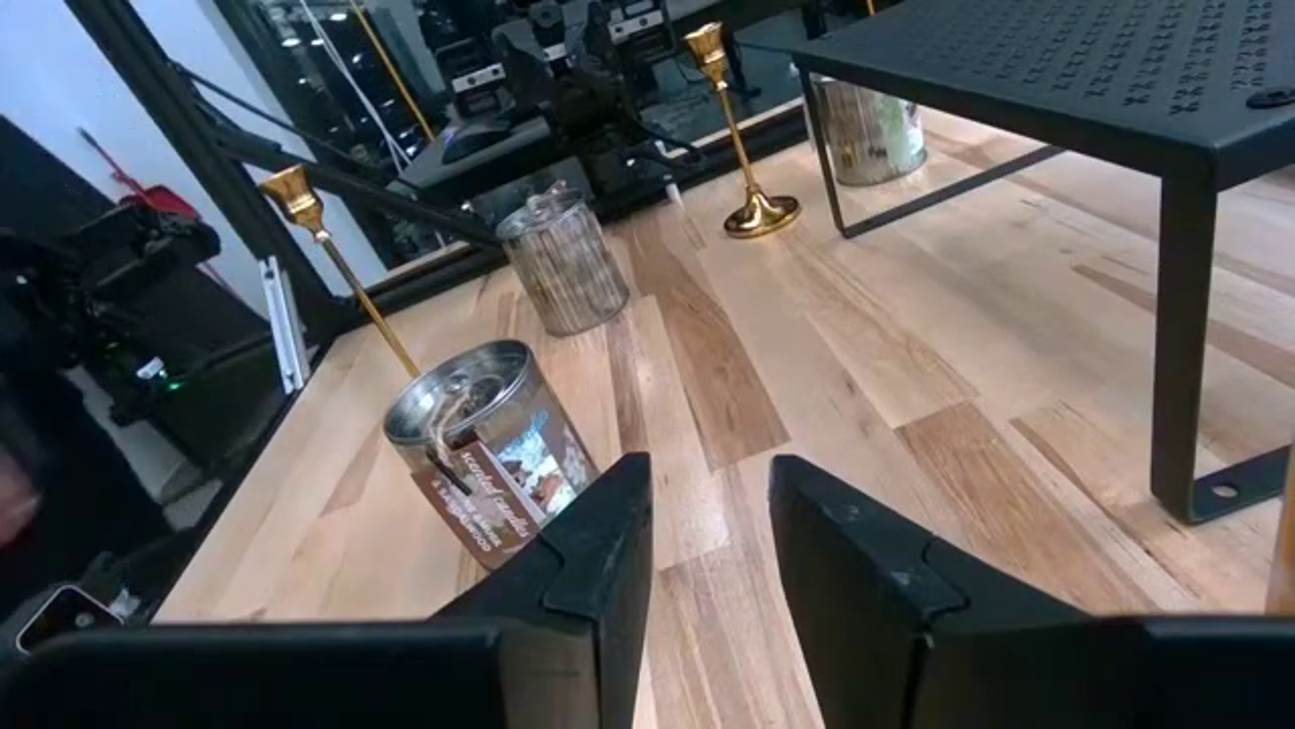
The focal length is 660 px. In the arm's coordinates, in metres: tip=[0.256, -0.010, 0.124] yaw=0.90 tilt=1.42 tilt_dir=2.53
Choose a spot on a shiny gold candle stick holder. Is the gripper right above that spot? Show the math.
Shiny gold candle stick holder: pixel (290, 191)
Going straight down, the gripper lands: below the picture
Error right in the picture: about -0.227 m
Error up in the picture: about 0.305 m
Picture right, in the arm's axes = (cos(yaw), sin(yaw)) = (cos(0.90), sin(0.90)) = (0.622, 0.783)
Picture up, in the arm's axes = (-sin(yaw), cos(yaw)) = (-0.783, 0.622)
Move = error right * picture right + error up * picture up = -0.227 * (0.622, 0.783) + 0.305 * (-0.783, 0.622) = (-0.380, 0.012) m
New position = tip + move = (0.256, -0.010) + (-0.380, 0.012) = (-0.124, 0.002) m
Distance to move = sqrt((-0.380)^2 + 0.012^2) = 0.380 m
Lined up (within 0.02 m)? 0.380 >= 0.02, so no
